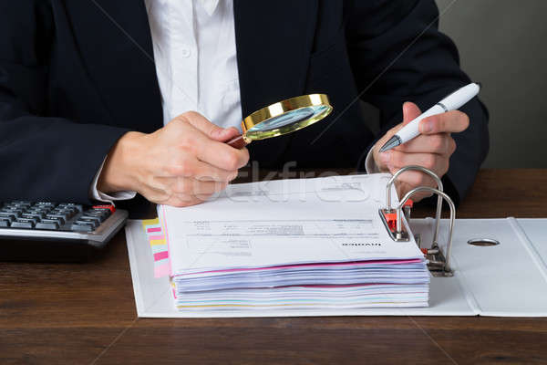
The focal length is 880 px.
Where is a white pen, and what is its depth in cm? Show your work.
Pixel: (433, 110)
Edge pixels: (380, 150), (478, 84)
Apparent size = sqrt((478 - 380)^2 + (150 - 84)^2) = 118 px
Real size: about 11.3 cm
Distance = focal length * real size / apparent size = 880 * 11.3 / 118 = 84.3 cm
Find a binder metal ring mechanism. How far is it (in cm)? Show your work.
Pixel: (402, 233)
Edge pixels: (397, 171), (446, 276)
Apparent size = sqrt((446 - 397)^2 + (276 - 171)^2) = 116 px
Real size: about 9.9 cm
Distance = focal length * real size / apparent size = 880 * 9.9 / 116 = 75.1 cm
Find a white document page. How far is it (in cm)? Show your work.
Pixel: (283, 225)
Edge pixels: (167, 234), (413, 240)
Apparent size = sqrt((413 - 167)^2 + (240 - 234)^2) = 246 px
Real size: about 21.0 cm
Distance = focal length * real size / apparent size = 880 * 21.0 / 246 = 75.1 cm
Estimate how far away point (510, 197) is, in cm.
92.2
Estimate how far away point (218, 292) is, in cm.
69.4
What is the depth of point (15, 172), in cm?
85.0
